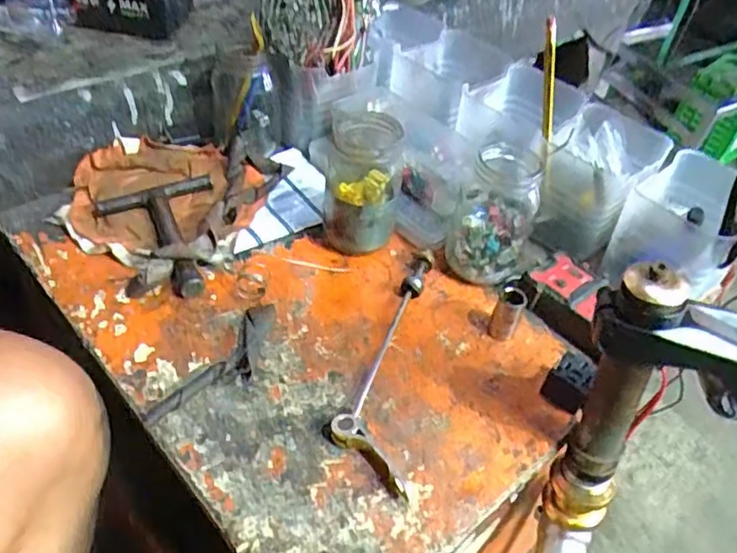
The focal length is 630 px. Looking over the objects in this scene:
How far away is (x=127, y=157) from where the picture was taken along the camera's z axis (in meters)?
0.572

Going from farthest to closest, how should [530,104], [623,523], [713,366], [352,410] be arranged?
[623,523]
[530,104]
[352,410]
[713,366]

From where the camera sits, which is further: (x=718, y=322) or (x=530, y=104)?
(x=530, y=104)

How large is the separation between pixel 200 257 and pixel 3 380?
17.3 centimetres

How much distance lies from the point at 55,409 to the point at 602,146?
0.485 metres

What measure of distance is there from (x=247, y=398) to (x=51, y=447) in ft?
0.387

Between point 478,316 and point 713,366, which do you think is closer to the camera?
point 713,366

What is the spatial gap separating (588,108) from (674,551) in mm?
659

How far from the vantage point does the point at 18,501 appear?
0.367m

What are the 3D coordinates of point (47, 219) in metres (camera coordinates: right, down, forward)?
(-0.266, -0.047, 0.529)

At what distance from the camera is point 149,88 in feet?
1.896

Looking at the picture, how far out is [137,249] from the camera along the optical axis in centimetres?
51.0

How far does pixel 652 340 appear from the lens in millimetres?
331

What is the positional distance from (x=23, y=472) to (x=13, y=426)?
2.9 centimetres

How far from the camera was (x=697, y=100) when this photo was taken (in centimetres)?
155.7

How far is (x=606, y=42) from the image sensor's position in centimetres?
107.6

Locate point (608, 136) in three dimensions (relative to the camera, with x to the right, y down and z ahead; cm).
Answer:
(21.8, -12.6, 57.3)

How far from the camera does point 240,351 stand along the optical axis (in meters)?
0.441

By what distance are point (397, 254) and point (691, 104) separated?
1347 mm

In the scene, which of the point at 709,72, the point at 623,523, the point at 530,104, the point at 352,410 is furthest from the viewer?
the point at 709,72

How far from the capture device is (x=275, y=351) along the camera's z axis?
1.499 feet

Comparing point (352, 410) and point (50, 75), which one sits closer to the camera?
point (352, 410)

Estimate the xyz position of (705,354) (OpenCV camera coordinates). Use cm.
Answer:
(17.8, 4.1, 33.3)
